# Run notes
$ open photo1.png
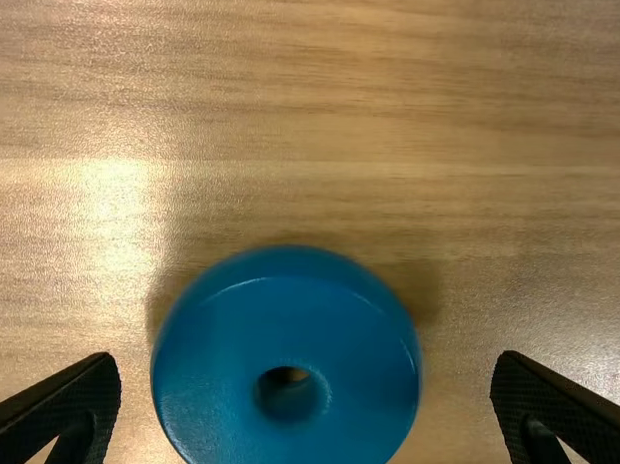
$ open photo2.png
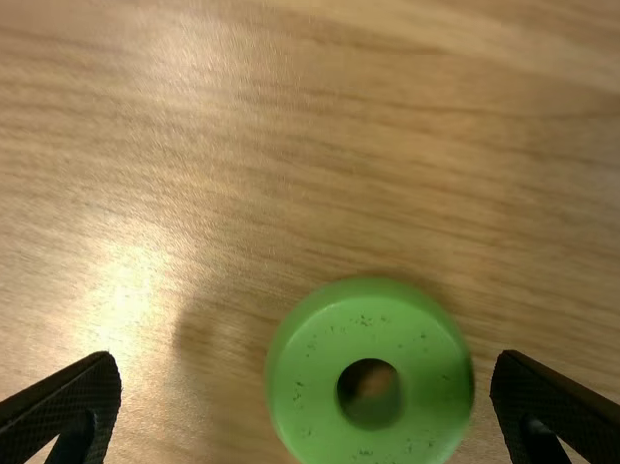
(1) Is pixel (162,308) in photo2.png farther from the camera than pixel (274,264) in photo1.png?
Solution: Yes.
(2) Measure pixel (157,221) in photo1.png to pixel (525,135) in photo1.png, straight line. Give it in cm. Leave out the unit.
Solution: 9.6
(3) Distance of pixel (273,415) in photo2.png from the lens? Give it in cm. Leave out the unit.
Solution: 9.3
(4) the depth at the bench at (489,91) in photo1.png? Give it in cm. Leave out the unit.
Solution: 9.4
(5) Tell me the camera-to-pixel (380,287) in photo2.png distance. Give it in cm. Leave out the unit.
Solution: 9.5
